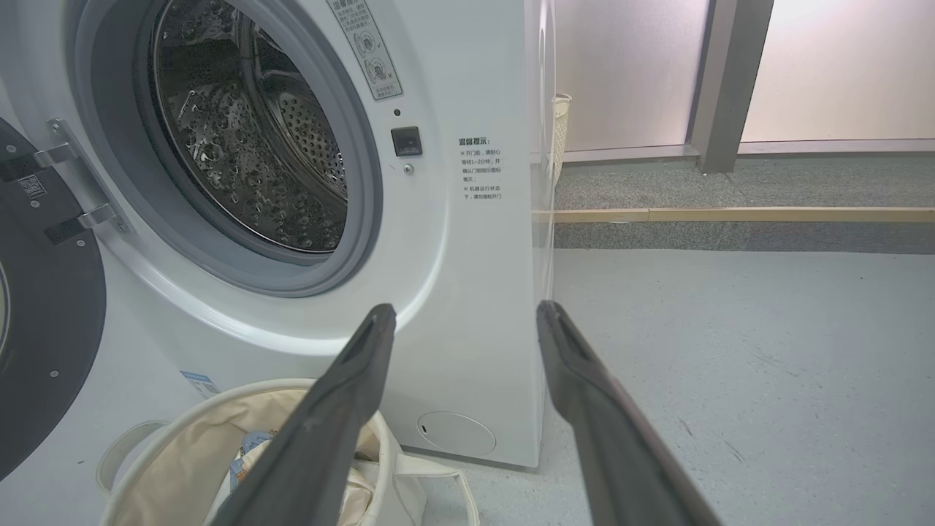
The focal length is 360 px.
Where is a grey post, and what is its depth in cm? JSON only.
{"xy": [723, 81], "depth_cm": 90.8}
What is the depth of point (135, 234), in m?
0.445
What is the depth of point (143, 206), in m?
0.410
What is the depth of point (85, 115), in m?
0.352
